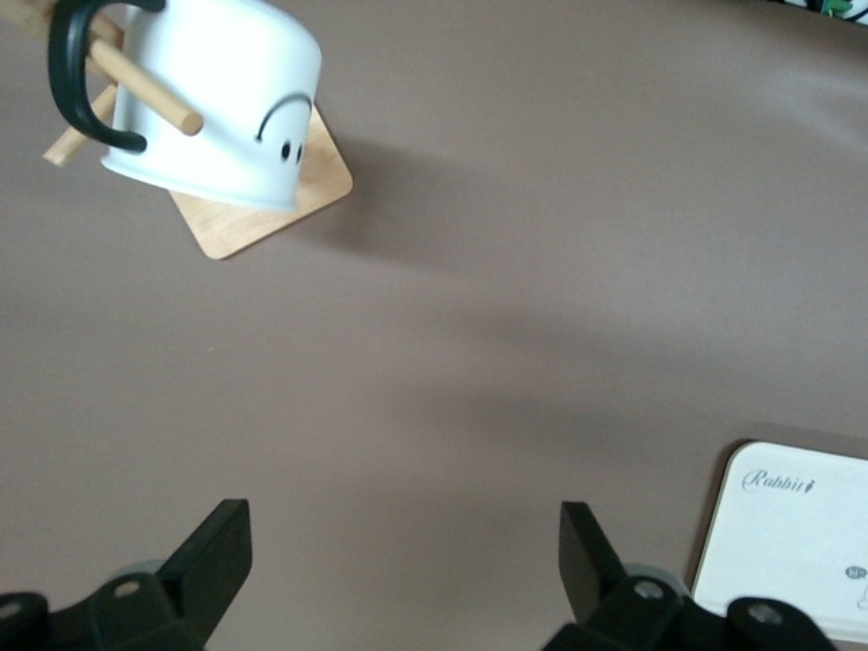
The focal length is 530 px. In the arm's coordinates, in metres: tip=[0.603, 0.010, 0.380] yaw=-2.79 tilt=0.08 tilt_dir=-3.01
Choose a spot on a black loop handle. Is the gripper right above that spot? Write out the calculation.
Black loop handle: pixel (71, 48)
Going straight down, the gripper lands at: (400, 353)
Error right in the image ≈ -0.122 m
Error up in the image ≈ 0.167 m
Image right, in the arm's axes = (cos(yaw), sin(yaw)) = (cos(-2.79), sin(-2.79)) = (-0.939, -0.344)
Image up, in the arm's axes = (-sin(yaw), cos(yaw)) = (0.344, -0.939)
Move = error right × image right + error up × image up = -0.122 × (-0.939, -0.344) + 0.167 × (0.344, -0.939) = (0.172, -0.115) m
Goal = tip + move = (0.603, 0.010) + (0.172, -0.115) = (0.775, -0.105) m
Distance to move = √(0.172² + (-0.115)²) = 0.207 m
Lined up (within 0.02 m)? 0.207 ≥ 0.02, so no
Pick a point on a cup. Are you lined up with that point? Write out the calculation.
Cup: pixel (239, 60)
Going straight down, the gripper lands at: (400, 353)
Error right in the image ≈ -0.065 m
Error up in the image ≈ 0.171 m
Image right, in the arm's axes = (cos(yaw), sin(yaw)) = (cos(-2.79), sin(-2.79)) = (-0.939, -0.344)
Image up, in the arm's axes = (-sin(yaw), cos(yaw)) = (0.344, -0.939)
Move = error right × image right + error up × image up = -0.065 × (-0.939, -0.344) + 0.171 × (0.344, -0.939) = (0.120, -0.138) m
Goal = tip + move = (0.603, 0.010) + (0.120, -0.138) = (0.723, -0.128) m
Distance to move = √(0.120² + (-0.138)²) = 0.183 m
Lined up (within 0.02 m)? 0.183 ≥ 0.02, so no
